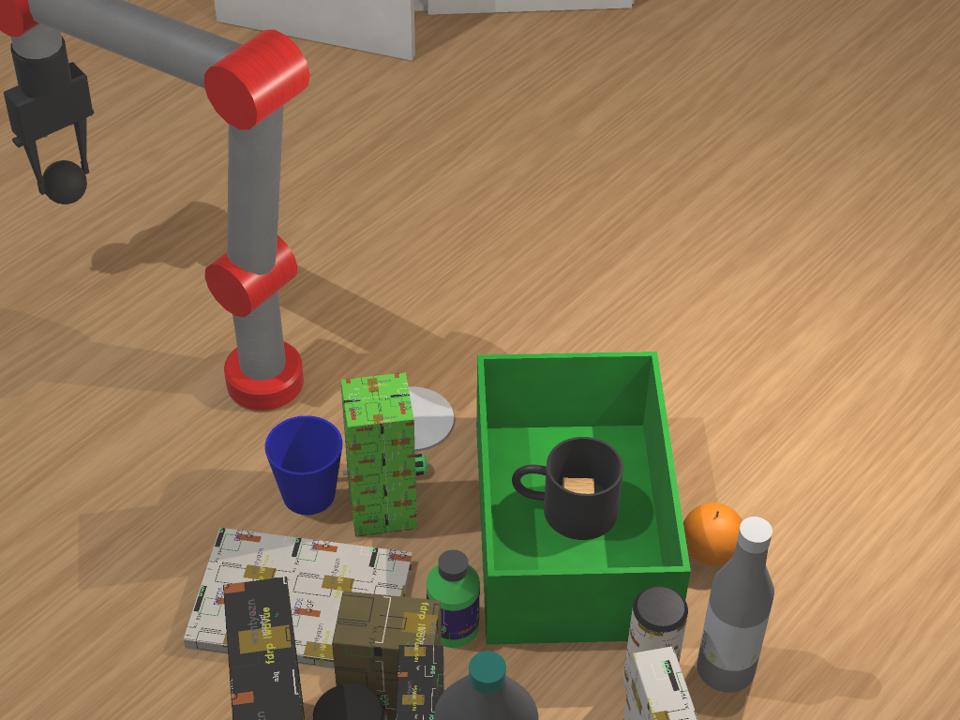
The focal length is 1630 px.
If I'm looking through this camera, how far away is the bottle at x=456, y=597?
Approximately 1.62 metres.

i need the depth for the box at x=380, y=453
Approximately 1.68 metres.

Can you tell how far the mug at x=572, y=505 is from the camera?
Approximately 1.74 metres.

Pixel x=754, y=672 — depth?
Approximately 1.65 metres.

